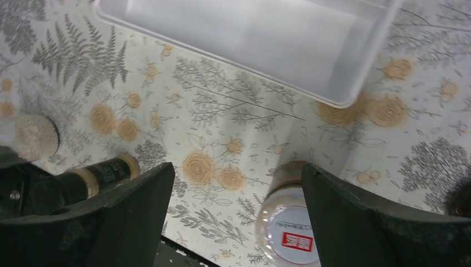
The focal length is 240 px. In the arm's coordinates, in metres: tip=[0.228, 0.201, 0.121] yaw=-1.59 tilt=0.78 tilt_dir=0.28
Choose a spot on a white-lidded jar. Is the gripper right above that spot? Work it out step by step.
White-lidded jar: at (283, 229)
Going straight down, the gripper lands at: (267, 138)
Offset right in the picture ≈ 0.028 m
Offset up in the picture ≈ -0.048 m
Picture right, in the arm's axes = (cos(yaw), sin(yaw)) = (cos(-1.59), sin(-1.59)) = (-0.019, -1.000)
Picture up, in the arm's axes = (-sin(yaw), cos(yaw)) = (1.000, -0.019)
Move = offset right × picture right + offset up × picture up = 0.028 × (-0.019, -1.000) + (-0.048) × (1.000, -0.019) = (-0.049, -0.027) m
Target = tip + move = (0.228, 0.201) + (-0.049, -0.027) = (0.179, 0.174) m
Distance to move = √((-0.049)² + (-0.027)²) = 0.056 m
Lined up (within 0.02 m)? 0.056 ≥ 0.02, so no
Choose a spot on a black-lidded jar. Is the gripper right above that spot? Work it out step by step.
Black-lidded jar: at (59, 190)
Going straight down, the gripper lands at: (267, 138)
Offset right in the picture ≈ -0.167 m
Offset up in the picture ≈ -0.037 m
Picture right, in the arm's axes = (cos(yaw), sin(yaw)) = (cos(-1.59), sin(-1.59)) = (-0.019, -1.000)
Picture up, in the arm's axes = (-sin(yaw), cos(yaw)) = (1.000, -0.019)
Move = offset right × picture right + offset up × picture up = -0.167 × (-0.019, -1.000) + (-0.037) × (1.000, -0.019) = (-0.034, 0.168) m
Target = tip + move = (0.228, 0.201) + (-0.034, 0.168) = (0.194, 0.369) m
Distance to move = √((-0.034)² + 0.168²) = 0.171 m
Lined up (within 0.02 m)? 0.171 ≥ 0.02, so no
